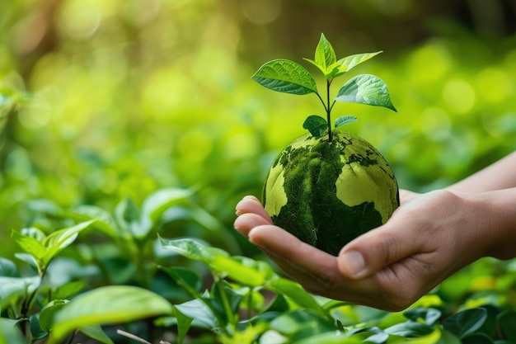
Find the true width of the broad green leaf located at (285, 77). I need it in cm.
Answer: 2.2 cm
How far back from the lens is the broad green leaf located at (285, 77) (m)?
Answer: 0.644 m
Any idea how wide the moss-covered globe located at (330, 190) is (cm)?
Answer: 9.2 cm
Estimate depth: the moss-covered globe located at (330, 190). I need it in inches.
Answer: 24.9 in
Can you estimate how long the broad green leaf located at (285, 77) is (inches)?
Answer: 1.7 in
